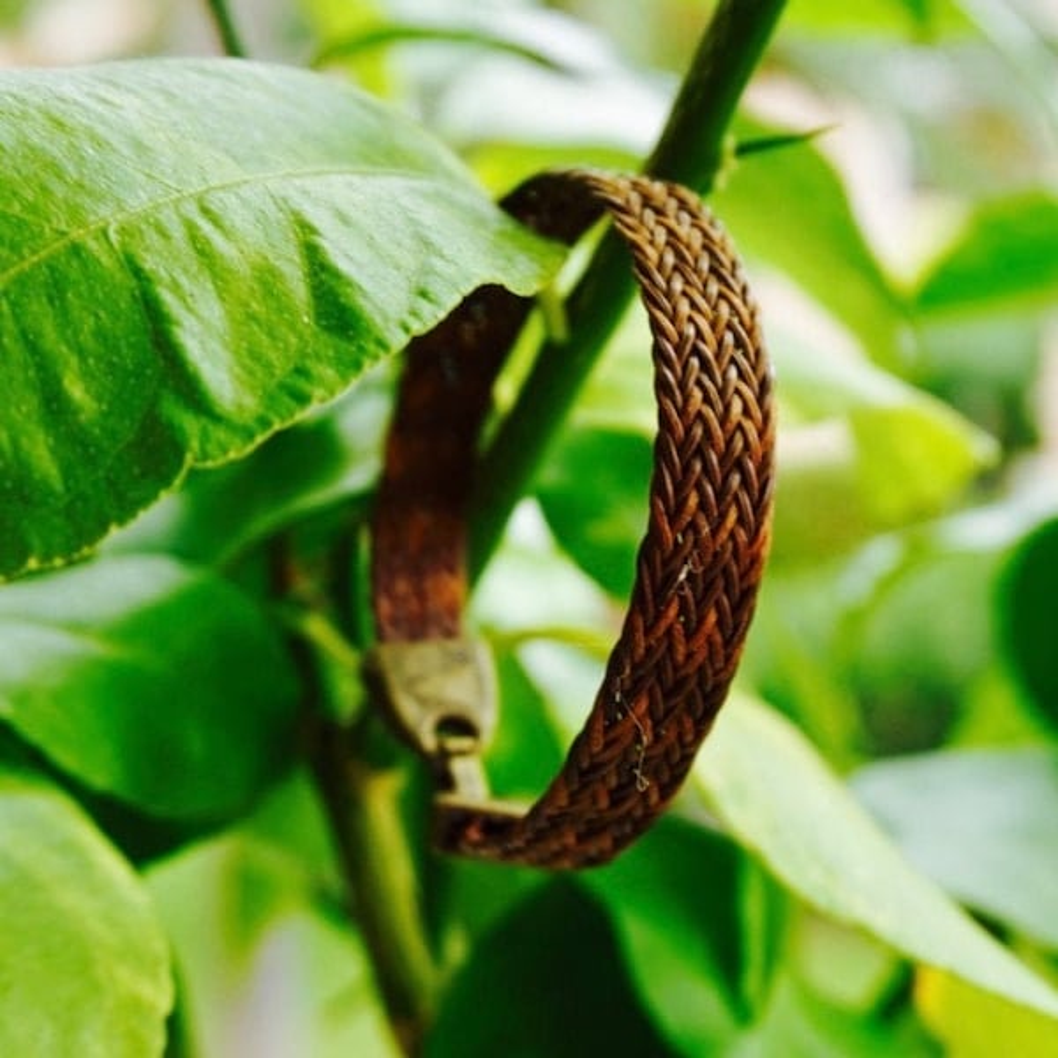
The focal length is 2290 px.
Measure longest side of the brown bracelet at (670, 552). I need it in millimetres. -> about 59 mm
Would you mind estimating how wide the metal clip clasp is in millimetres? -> about 11 mm
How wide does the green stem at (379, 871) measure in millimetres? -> about 8 mm
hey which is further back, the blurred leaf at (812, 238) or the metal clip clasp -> the blurred leaf
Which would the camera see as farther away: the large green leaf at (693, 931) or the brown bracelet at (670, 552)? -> the large green leaf
